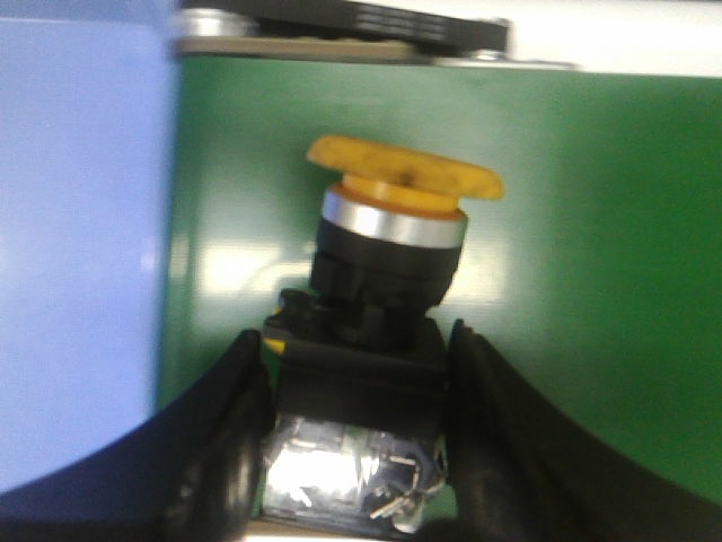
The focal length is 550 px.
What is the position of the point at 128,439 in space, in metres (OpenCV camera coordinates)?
(-0.033, 0.028, 0.079)

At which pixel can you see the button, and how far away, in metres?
[388,225], 0.107 metres

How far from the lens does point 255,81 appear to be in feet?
0.593

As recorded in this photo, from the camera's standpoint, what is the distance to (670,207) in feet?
0.594

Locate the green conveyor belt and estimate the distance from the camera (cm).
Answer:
[587, 225], 18.2 cm

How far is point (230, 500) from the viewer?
0.091 meters

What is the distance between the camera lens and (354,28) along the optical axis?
188 mm

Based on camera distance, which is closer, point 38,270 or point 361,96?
point 361,96

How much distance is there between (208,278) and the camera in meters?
0.183

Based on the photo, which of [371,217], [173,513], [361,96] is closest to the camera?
[173,513]

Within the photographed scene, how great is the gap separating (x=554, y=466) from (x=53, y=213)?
245 millimetres

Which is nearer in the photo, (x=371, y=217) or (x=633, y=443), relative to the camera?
(x=371, y=217)

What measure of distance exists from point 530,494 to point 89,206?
23.3 centimetres

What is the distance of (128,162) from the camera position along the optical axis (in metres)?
0.250

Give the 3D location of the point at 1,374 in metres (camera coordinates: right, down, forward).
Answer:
(-0.162, 0.058, 0.251)

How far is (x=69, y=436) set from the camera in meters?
0.251

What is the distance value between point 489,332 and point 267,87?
10.8 centimetres

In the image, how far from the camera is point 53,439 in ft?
0.825

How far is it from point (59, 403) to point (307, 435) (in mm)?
187
